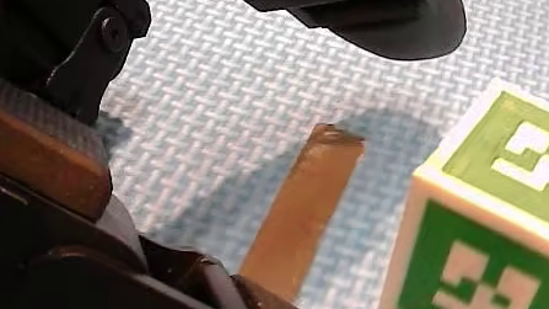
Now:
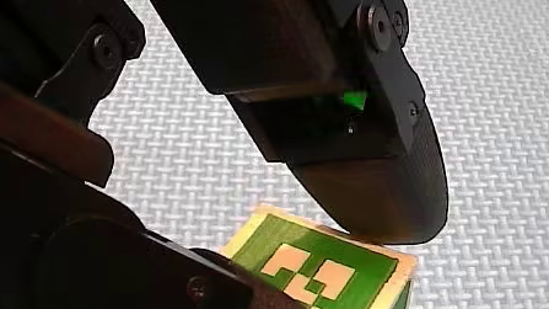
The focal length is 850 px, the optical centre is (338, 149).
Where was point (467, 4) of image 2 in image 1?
out of view
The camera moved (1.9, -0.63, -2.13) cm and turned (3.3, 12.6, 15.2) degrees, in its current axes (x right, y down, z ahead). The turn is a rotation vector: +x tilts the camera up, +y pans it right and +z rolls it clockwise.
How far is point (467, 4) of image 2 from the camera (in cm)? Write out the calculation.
Same point in image 1: out of view, so can't triangulate
Estimated depth ~ 32.7 cm
